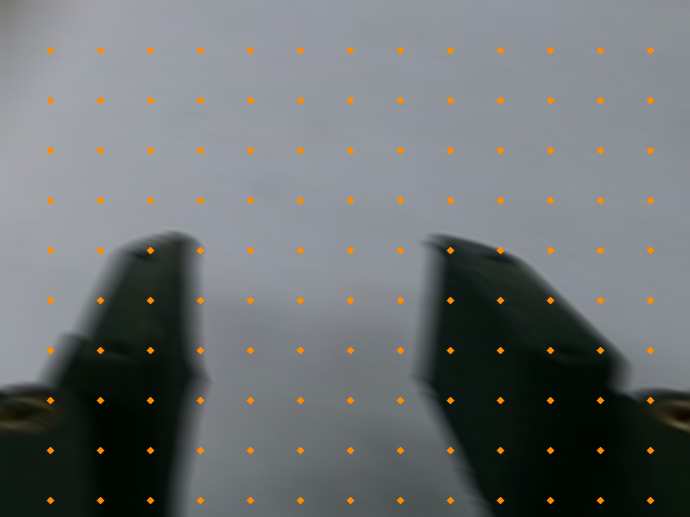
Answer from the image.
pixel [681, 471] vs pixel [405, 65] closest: pixel [681, 471]
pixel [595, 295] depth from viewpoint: 143 millimeters
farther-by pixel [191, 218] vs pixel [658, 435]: 85 millimeters
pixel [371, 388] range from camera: 132 millimeters
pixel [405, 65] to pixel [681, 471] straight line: 135 millimeters
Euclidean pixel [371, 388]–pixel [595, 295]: 46 millimeters
